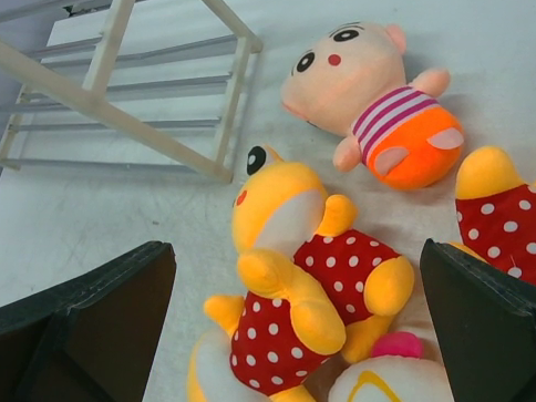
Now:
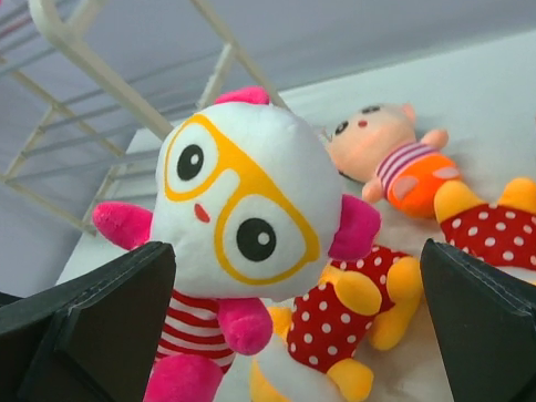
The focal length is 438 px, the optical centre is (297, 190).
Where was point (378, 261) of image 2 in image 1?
[353, 262]
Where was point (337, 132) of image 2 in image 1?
[299, 67]
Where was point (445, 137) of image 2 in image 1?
[446, 81]
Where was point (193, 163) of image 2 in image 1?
out of view
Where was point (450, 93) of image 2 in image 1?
out of view
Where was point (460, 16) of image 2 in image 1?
out of view
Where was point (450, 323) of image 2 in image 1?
on the gripper
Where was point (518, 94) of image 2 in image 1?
out of view
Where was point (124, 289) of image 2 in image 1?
on the gripper
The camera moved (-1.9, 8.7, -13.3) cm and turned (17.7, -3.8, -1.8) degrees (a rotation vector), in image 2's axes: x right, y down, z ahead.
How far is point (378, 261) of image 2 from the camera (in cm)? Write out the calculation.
Match in image 1: (353, 262)
Lens distortion: small
Without the rotation = (353, 262) rotated by (-17.7, 3.8, 1.8) degrees = (386, 418)
Shift in y = 418 − 261 = 157 px
Pixels from centre = 418 − 190 = 228 px
Depth = (focal length × move down − pixels from centre × move ahead) / shift = (438 × 8.7 − 228 × (-13.3)) / 157 = (3810.6 − (-3032.4)) / 157 = 6843 / 157 = 43.6 cm
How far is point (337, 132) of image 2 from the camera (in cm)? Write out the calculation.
Match in image 1: (299, 67)
Lens distortion: small
Without the rotation = (299, 67) rotated by (-17.7, 3.8, 1.8) degrees = (329, 206)
Shift in y = 206 − 132 = 74 px
Pixels from centre = 206 − 190 = 16 px
Depth = (focal length × move down − pixels from centre × move ahead) / shift = (438 × 8.7 − 16 × (-13.3)) / 74 = (3810.6 − (-212.8)) / 74 = 4023.4 / 74 = 54.4 cm
